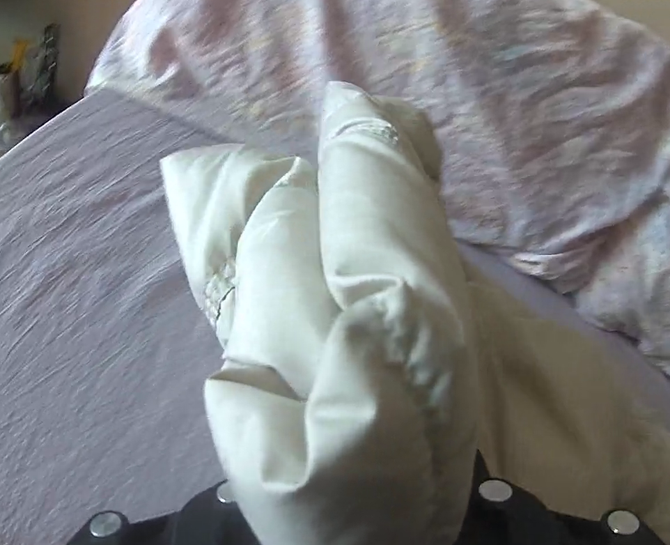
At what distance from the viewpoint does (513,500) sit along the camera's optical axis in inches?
2.72

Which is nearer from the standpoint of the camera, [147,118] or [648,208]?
[147,118]

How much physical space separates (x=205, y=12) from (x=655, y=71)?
0.457 metres

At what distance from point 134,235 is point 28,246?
7.7cm

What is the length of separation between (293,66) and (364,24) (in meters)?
0.074

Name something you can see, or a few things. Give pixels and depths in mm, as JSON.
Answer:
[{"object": "bed", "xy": [19, 297], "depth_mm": 209}, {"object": "crumpled pale floral duvet", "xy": [437, 47], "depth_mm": 325}]

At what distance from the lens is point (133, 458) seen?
191mm

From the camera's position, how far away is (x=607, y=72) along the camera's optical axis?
12.84 inches

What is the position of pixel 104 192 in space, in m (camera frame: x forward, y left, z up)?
(0.280, 0.171, 0.062)

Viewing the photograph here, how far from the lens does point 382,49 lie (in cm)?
34.0

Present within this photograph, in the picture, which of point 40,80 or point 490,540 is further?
point 40,80

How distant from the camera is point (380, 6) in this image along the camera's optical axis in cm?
32.1

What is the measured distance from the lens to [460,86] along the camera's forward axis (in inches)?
13.27

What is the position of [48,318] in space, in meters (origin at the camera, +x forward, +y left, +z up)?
(0.212, 0.171, -0.023)

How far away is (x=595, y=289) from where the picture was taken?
43.3 centimetres

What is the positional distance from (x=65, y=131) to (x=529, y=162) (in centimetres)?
41.4

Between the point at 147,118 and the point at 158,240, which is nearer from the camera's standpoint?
the point at 158,240

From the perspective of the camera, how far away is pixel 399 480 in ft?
0.192
